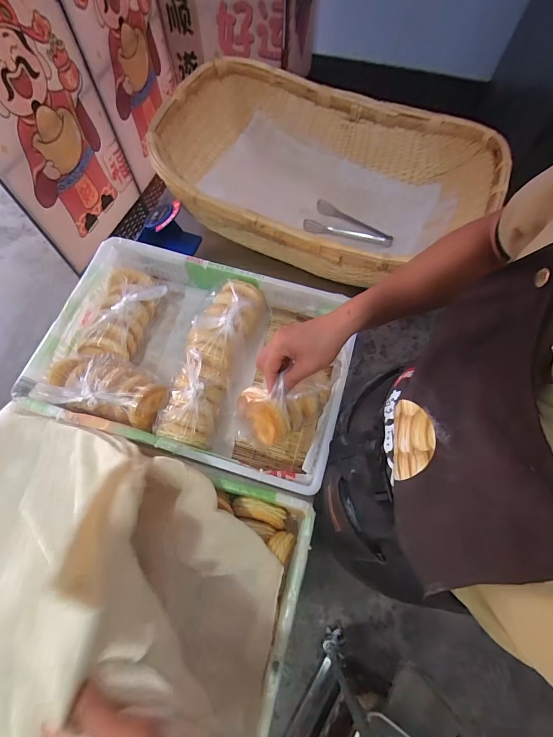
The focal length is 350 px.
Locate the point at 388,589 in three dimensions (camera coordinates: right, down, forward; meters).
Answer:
(0.194, 0.382, 0.601)

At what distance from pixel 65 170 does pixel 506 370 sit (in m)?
1.518

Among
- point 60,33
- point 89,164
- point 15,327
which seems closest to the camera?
point 60,33

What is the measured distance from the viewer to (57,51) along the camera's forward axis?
1.077 meters

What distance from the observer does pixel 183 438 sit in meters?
0.644

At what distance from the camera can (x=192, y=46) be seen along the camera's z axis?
159.6 cm

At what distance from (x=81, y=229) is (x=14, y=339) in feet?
2.221

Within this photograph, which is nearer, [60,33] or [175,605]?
[175,605]

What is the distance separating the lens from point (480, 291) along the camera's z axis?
1.066ft

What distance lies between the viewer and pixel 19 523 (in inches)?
23.50

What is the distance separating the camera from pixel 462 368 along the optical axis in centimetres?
32.2

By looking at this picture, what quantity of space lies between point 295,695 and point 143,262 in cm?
155.5

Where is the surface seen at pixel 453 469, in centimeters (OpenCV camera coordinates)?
(15.5, 8.9, 30.4)

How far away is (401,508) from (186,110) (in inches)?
41.43

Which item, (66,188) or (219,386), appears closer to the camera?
(219,386)

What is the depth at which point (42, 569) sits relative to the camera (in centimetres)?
59.1

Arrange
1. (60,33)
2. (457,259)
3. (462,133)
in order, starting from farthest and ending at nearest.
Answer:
(60,33) → (462,133) → (457,259)

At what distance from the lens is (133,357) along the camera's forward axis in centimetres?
76.1

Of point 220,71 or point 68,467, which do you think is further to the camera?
point 220,71

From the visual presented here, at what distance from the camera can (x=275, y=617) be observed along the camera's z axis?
540 mm

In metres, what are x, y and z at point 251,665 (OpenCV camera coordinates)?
(-0.038, 0.449, 0.526)

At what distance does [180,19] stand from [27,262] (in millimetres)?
1454

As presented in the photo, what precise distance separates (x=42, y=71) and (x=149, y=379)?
3.573 ft
